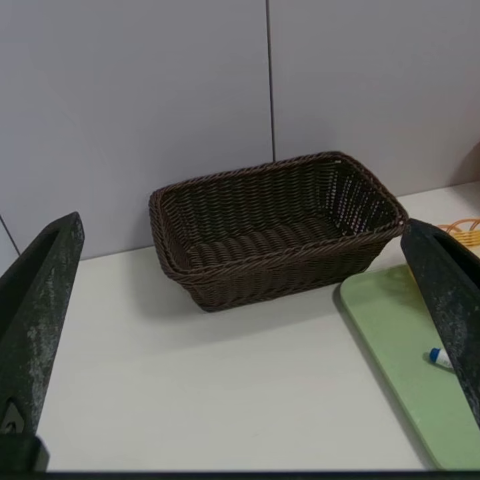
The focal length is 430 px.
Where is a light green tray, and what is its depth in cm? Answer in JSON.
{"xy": [382, 299], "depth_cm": 52.8}
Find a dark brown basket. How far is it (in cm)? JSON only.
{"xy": [269, 229], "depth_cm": 65.9}
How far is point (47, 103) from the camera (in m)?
0.527
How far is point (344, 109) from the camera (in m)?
0.592
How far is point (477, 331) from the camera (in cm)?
8.9
